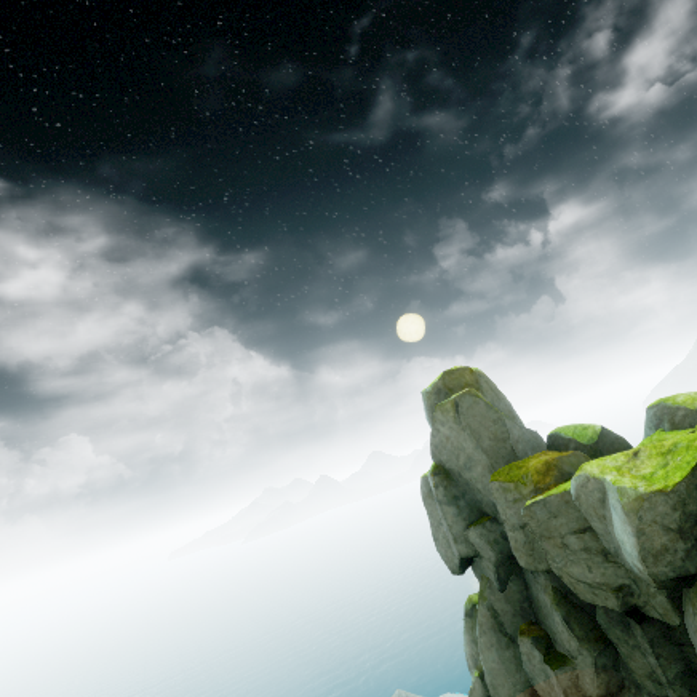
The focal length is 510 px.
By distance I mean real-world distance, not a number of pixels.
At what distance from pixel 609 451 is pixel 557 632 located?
5.03 metres

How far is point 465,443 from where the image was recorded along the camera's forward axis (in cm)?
1514

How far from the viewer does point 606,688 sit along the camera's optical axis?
11594 millimetres

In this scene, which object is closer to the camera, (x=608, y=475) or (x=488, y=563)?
(x=608, y=475)

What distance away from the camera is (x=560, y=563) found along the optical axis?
1100 centimetres

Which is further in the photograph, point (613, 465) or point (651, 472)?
point (613, 465)

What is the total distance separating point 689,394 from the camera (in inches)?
463

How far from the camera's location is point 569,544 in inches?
423

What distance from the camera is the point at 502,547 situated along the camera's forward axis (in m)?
14.3

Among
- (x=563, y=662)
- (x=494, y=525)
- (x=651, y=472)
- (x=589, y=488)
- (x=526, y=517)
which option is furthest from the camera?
(x=494, y=525)

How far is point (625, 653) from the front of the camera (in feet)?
35.9

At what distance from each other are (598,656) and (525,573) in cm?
288

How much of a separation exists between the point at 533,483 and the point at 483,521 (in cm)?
311

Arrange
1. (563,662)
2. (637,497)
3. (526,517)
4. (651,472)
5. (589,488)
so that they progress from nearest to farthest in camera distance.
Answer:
(637,497), (651,472), (589,488), (526,517), (563,662)

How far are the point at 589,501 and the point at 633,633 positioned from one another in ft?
12.4

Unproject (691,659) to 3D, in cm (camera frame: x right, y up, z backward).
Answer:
(703, -643, -953)

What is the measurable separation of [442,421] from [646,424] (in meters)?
5.86

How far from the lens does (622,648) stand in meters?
11.0

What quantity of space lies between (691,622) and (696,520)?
5.74ft

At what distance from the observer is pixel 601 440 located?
13885 mm

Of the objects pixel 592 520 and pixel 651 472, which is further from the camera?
pixel 592 520

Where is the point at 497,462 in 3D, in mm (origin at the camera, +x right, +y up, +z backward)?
(4483, -3468, -14608)

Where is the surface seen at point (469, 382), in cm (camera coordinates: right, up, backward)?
(412, -125, -1670)
